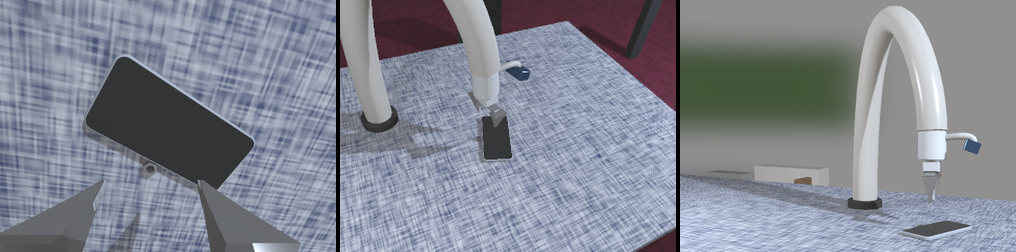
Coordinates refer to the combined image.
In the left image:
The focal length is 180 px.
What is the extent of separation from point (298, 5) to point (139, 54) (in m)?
0.132

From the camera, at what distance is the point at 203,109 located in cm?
16.0

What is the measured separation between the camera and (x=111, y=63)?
150 mm

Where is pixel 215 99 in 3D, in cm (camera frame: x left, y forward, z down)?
(-4.3, 16.6, -2.5)

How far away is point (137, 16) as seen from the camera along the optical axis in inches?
5.52

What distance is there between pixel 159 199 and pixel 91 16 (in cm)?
18.1

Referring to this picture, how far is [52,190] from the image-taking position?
0.187 metres

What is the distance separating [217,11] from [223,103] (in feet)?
0.243

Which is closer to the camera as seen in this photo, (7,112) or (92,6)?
(92,6)

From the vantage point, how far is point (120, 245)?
219 millimetres

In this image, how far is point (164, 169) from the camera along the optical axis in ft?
0.616

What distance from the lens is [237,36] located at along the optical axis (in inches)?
5.91

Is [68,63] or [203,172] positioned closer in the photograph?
[68,63]

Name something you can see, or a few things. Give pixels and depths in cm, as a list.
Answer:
- nut (149, 171): 18.3 cm
- phone (166, 124): 16.3 cm

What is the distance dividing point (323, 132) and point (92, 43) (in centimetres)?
23.3

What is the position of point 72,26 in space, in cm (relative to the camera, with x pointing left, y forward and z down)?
(7.2, 14.0, -7.5)

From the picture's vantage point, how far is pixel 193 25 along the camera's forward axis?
14.5 centimetres
